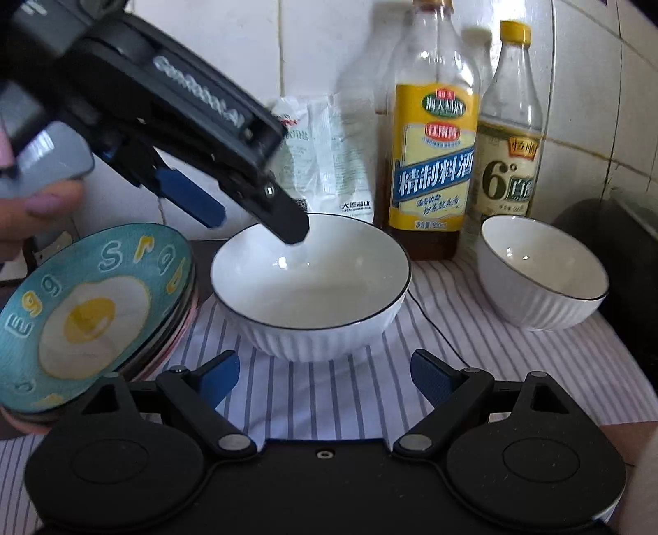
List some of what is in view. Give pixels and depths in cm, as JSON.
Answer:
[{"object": "vinegar bottle", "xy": [510, 136], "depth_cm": 21.4}, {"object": "white salt bag", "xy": [324, 161], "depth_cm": 26.3}, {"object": "striped cloth", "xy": [370, 390], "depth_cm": 17.6}, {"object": "cooking wine bottle", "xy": [432, 144], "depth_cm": 22.0}]

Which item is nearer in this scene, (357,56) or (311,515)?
(311,515)

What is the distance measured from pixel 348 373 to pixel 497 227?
0.176 meters

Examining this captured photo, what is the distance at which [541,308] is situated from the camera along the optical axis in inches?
6.48

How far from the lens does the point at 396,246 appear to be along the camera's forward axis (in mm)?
193

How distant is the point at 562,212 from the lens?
1.065 feet

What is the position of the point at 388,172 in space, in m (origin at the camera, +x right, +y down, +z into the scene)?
(0.060, -0.104, 0.272)

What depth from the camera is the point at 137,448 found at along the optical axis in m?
0.047

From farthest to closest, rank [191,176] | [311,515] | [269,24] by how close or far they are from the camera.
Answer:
[191,176], [269,24], [311,515]

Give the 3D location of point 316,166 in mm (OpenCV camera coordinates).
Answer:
(-7, -104, 261)

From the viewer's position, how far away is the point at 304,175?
0.850 feet

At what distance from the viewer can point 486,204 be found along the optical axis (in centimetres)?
26.3

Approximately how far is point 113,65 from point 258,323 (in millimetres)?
121

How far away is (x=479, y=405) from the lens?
0.235ft

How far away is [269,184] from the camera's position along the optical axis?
11.7 cm

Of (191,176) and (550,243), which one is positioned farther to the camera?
(191,176)

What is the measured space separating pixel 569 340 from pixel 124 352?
0.339 m
